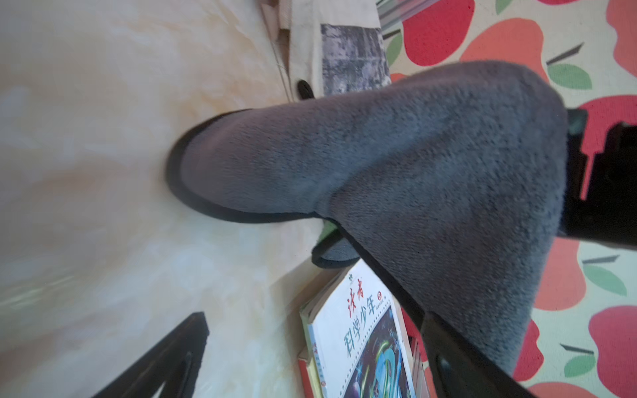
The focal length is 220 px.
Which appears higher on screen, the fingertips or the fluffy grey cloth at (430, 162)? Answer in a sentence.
The fluffy grey cloth at (430, 162) is higher in the image.
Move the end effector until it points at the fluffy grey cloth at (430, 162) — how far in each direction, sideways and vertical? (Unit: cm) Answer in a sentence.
4.7 cm right and 5.8 cm up should do it.
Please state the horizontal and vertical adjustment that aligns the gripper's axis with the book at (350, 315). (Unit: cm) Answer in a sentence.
In the end effector's frame, pointing the fingers straight at the book at (350, 315) calls for a shift of 3.9 cm right and 13.3 cm down.
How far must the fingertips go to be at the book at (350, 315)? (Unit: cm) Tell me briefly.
About 17.0 cm from the book at (350, 315).
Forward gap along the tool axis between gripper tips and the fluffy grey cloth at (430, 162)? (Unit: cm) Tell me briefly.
Approximately 2.5 cm.
